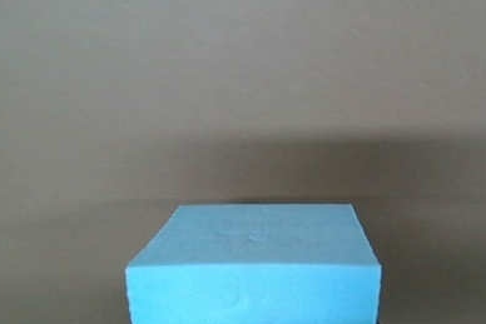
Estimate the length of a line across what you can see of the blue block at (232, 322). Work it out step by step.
Actual size ≈ 6.0 cm
Opposite edges: (132, 322), (376, 322)
Size in pixels = 376 − 132 = 244 px
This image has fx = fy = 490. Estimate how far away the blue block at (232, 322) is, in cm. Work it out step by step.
Depth = focal length × actual size / size in pixels = 490 × 6.0 / 244 = 12.0 cm
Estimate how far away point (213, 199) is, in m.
0.21
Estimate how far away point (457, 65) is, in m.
0.20
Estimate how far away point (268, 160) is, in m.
0.21
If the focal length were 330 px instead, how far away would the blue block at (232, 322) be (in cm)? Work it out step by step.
Depth = focal length × actual size / size in pixels = 330 × 6.0 / 244 = 8.1 cm
